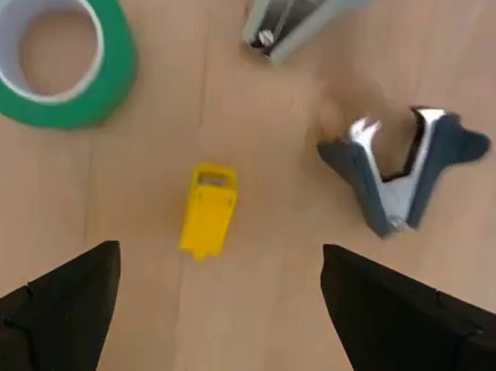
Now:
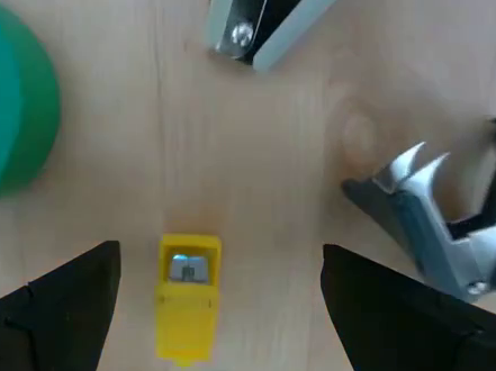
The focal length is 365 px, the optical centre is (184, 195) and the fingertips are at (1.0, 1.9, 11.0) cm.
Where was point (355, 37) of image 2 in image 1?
[337, 49]
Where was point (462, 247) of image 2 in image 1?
[389, 191]
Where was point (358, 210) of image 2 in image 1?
[325, 167]
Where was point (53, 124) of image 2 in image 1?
[131, 83]
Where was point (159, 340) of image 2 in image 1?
[187, 231]
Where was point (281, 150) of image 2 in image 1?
[280, 119]
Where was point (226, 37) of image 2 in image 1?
[257, 38]
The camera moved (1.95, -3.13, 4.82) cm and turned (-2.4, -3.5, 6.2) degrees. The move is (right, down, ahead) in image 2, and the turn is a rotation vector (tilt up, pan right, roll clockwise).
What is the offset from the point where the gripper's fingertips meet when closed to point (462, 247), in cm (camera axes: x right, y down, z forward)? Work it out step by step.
Same point in image 1: (389, 191)
Lens distortion: small
With the camera's turn undone = (389, 191) rotated by (2.4, 3.5, -6.2) degrees = (417, 151)
Parallax in y = 151 − 247 = -96 px
Pixels from centre = 151 − 195 = -44 px
Depth = (focal length × move down − pixels from centre × move ahead) ÷ parallax = (365 × (-3.13) − (-44) × 4.82) ÷ (-96) = (-1142.45 − (-212.08)) ÷ (-96) = -930.37 ÷ (-96) = 9.7 cm
Right of the camera = (x − centre x) × depth ÷ focal length = (462 − 184) × 9.7 ÷ 365 = 7.4 cm
Down from the camera = (y − centre y) × depth ÷ focal length = (247 − 195) × 9.7 ÷ 365 = 1.4 cm
Offset = (right, down, depth) − fingertips = (7.4, 1.4, 9.7) − (1.0, 1.9, 11.0) = (6.4, -0.5, -1.3) cm
Between the fingers? no
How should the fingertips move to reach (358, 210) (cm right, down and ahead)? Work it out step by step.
Same point in image 1: (325, 167)
Lens distortion: small
With the camera's turn undone = (325, 167) rotated by (2.4, 3.5, -6.2) degrees = (347, 134)
Parallax in y = 134 − 210 = -76 px
Pixels from centre = 134 − 195 = -61 px
Depth = (focal length × move down − pixels from centre × move ahead) ÷ parallax = (365 × (-3.13) − (-61) × 4.82) ÷ (-76) = (-1142.45 − (-294.02)) ÷ (-76) = -848.43 ÷ (-76) = 11.2 cm
Right of the camera = (x − centre x) × depth ÷ focal length = (358 − 184) × 11.2 ÷ 365 = 5.3 cm
Down from the camera = (y − centre y) × depth ÷ focal length = (210 − 195) × 11.2 ÷ 365 = 0.5 cm
Offset = (right, down, depth) − fingertips = (5.3, 0.5, 11.2) − (1.0, 1.9, 11.0) = (4.3, -1.4, 0.2) cm
Between the fingers? maybe
